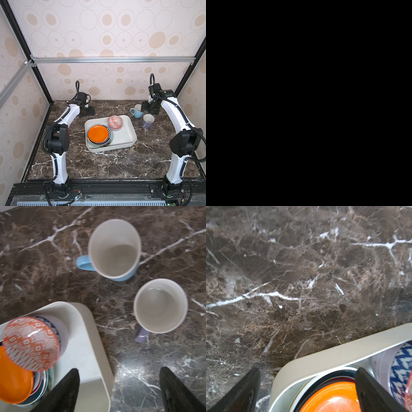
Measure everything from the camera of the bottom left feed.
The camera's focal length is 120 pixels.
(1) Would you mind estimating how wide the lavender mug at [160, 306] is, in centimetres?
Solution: 8.9
